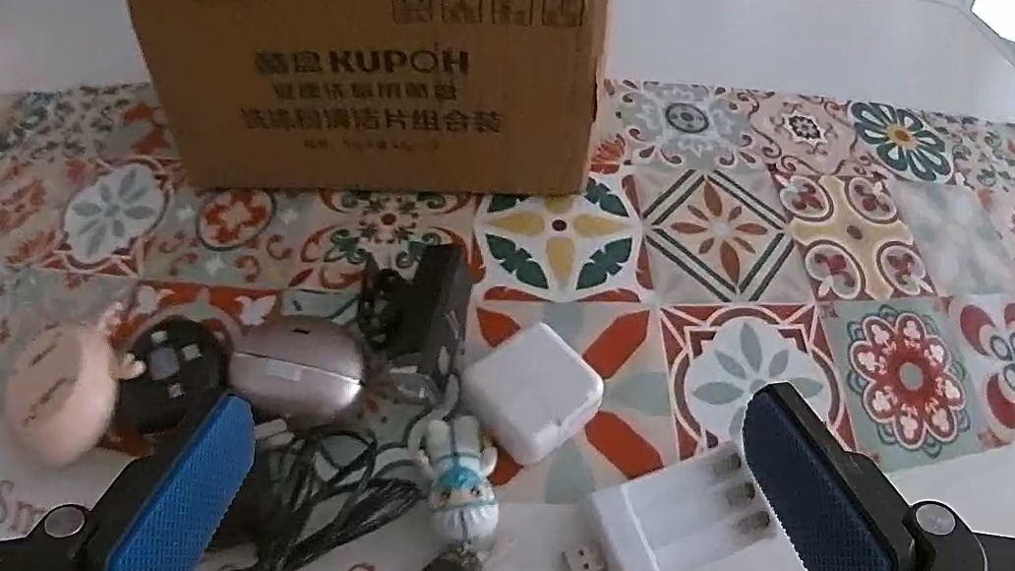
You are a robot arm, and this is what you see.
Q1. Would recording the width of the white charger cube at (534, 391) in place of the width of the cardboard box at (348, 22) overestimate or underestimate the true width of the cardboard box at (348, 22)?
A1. Underestimate.

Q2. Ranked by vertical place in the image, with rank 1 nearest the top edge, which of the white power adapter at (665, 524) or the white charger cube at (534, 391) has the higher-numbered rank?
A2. The white power adapter.

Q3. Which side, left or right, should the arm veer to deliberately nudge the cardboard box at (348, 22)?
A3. Left.

